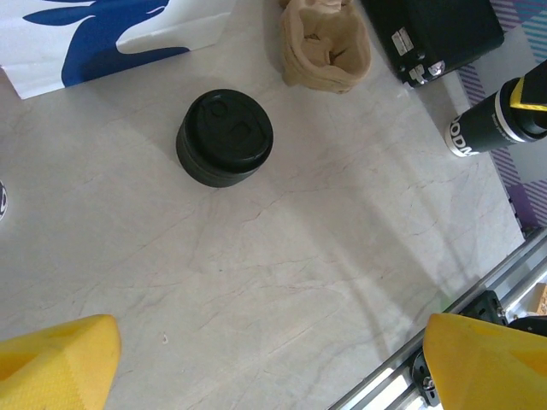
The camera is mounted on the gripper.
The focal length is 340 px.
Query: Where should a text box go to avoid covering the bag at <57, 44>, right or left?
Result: right
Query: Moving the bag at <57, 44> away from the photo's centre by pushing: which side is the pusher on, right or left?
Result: right
